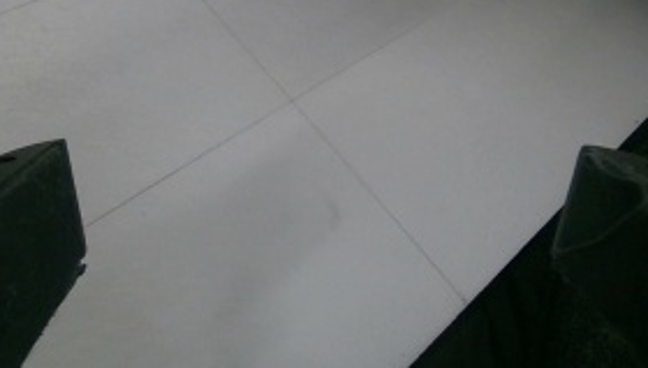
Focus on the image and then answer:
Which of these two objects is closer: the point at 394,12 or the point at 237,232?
the point at 237,232

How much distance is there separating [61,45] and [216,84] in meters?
0.061

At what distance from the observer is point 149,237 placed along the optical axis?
169 millimetres

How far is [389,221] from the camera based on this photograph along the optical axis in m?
0.201

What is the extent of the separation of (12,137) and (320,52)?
0.130 m

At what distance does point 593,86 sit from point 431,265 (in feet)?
0.486

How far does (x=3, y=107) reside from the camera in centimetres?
17.2

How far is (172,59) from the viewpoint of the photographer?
203mm

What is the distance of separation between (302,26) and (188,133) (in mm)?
78

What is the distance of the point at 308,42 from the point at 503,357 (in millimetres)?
165

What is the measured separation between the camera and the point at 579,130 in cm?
25.7

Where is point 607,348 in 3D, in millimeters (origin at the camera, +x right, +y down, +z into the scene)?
(122, 71, 223)

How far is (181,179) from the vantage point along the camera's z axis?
0.596 feet

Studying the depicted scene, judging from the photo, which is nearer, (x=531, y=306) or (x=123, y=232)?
(x=123, y=232)

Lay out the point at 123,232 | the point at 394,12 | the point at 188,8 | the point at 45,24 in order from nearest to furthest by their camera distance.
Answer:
1. the point at 123,232
2. the point at 45,24
3. the point at 188,8
4. the point at 394,12

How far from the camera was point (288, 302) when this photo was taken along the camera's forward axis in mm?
174

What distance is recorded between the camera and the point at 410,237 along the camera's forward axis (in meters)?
0.201

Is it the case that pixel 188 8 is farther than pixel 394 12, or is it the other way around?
pixel 394 12

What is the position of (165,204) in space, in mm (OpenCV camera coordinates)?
(-57, 7, 176)

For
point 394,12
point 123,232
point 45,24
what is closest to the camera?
point 123,232

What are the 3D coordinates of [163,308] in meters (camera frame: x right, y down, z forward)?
(-0.053, 0.041, 0.160)

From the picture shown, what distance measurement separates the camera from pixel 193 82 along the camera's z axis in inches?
7.91

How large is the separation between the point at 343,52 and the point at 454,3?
77mm
